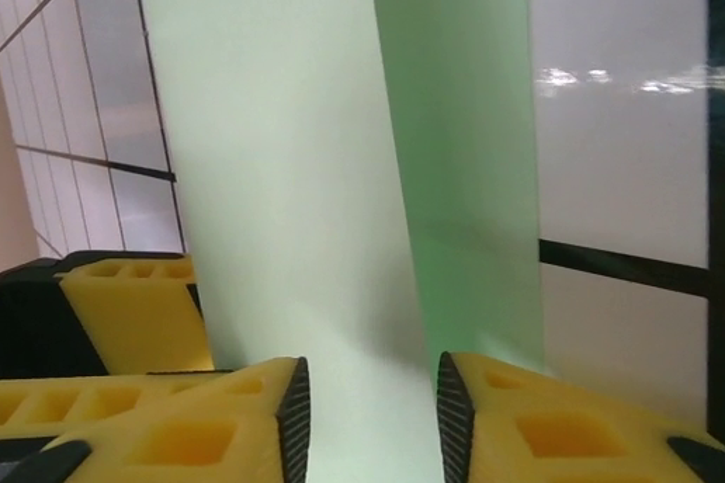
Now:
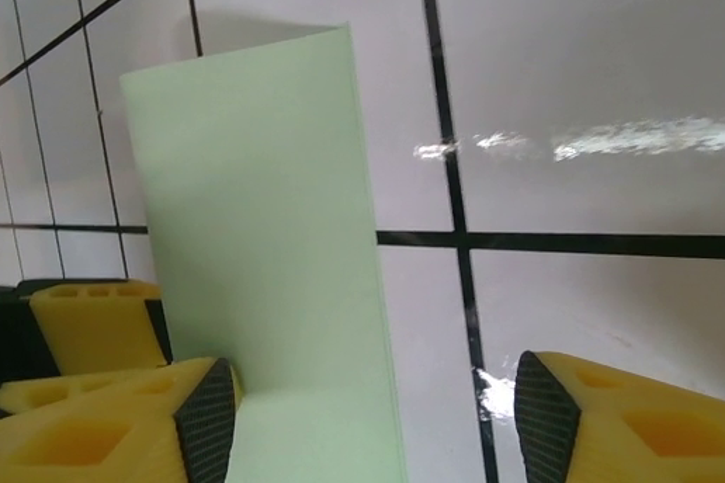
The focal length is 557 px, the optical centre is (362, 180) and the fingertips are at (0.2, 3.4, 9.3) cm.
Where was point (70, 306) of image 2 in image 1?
[106, 289]
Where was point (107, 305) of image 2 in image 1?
[146, 288]
